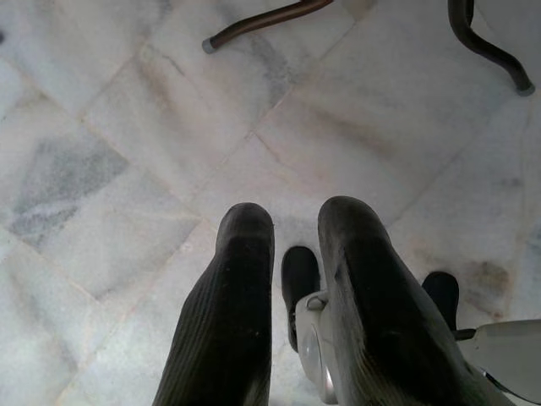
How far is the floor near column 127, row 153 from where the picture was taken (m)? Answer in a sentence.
In camera coordinates, the floor near column 127, row 153 has a depth of 0.661 m.
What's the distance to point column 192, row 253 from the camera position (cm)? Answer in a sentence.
Point column 192, row 253 is at a depth of 65.0 cm.
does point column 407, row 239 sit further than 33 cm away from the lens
Yes
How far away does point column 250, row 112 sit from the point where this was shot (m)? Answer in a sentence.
Point column 250, row 112 is at a depth of 0.661 m.
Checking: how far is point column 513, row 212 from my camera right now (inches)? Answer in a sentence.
Seen from the camera, point column 513, row 212 lies at a depth of 25.3 in.
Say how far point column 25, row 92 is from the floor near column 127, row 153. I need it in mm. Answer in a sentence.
The estimated distance from the floor near column 127, row 153 to point column 25, row 92 is 236 mm.
